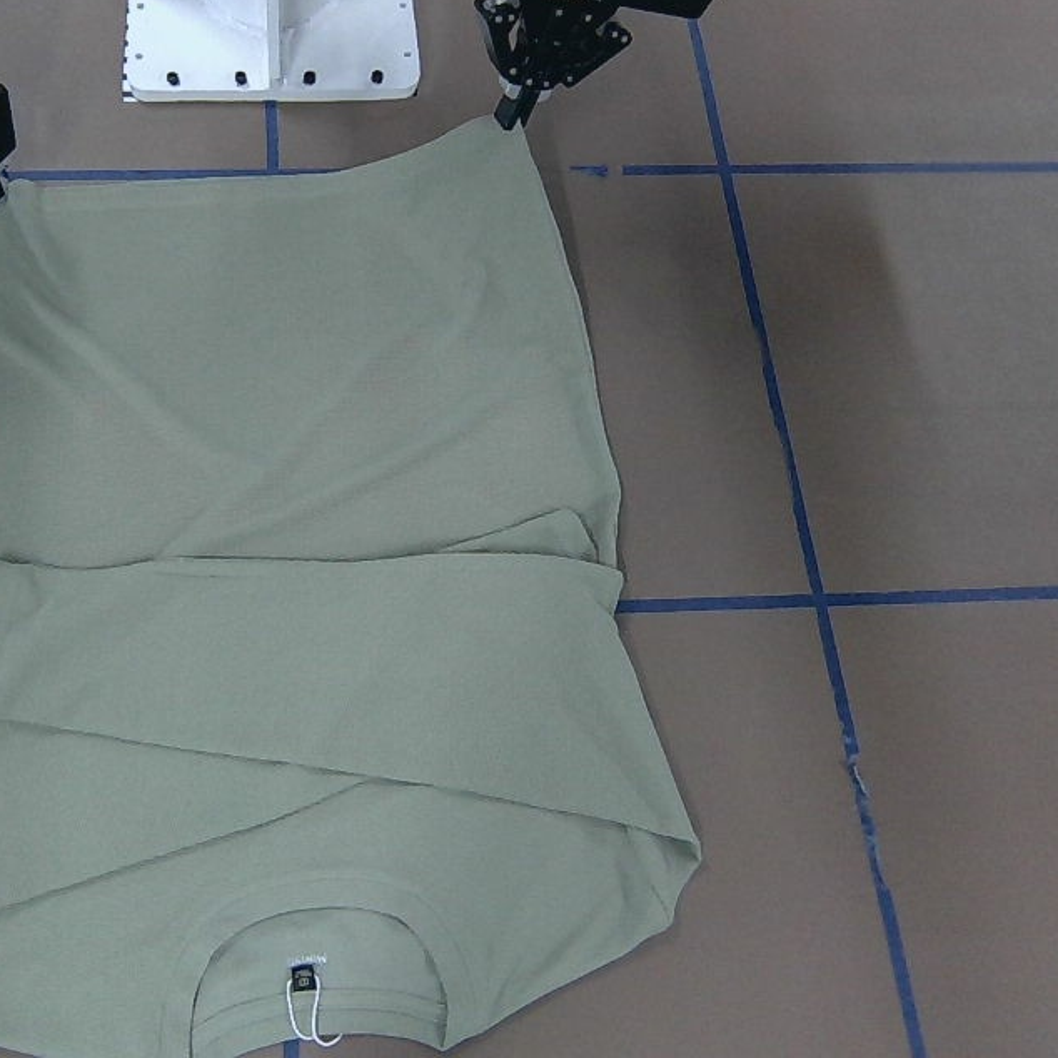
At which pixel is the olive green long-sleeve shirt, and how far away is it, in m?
(287, 706), 0.799 m
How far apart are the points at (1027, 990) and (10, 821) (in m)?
0.674
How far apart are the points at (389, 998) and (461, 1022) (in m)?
0.047
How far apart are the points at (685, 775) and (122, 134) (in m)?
0.699
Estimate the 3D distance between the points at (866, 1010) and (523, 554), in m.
0.364
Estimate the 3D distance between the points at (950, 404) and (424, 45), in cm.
55.2
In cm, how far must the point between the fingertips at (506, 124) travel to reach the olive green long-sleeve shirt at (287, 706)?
47.3
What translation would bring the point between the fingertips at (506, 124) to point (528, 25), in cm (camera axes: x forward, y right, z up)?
-7.4, 0.6, 4.8
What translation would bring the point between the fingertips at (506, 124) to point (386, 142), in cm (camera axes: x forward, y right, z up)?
11.9, -9.1, 1.9
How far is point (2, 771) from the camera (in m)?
0.770
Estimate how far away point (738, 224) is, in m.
1.006
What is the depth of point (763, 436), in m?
0.916
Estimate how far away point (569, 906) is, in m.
0.756
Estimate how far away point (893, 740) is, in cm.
81.5
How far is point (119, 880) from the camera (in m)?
0.752
